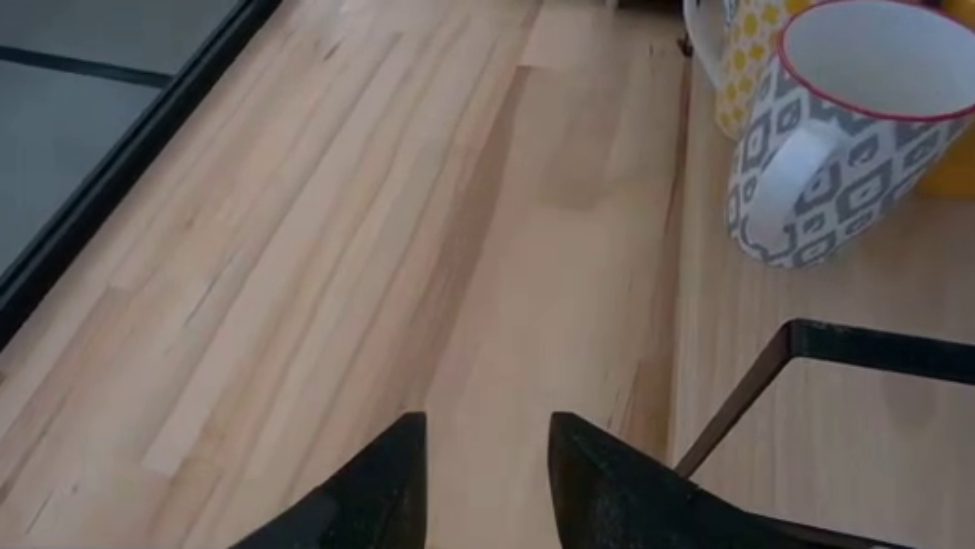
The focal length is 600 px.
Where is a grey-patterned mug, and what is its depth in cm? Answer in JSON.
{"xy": [879, 80], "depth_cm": 25.7}
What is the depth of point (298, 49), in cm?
53.7
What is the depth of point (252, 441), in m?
0.338
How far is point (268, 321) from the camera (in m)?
0.381
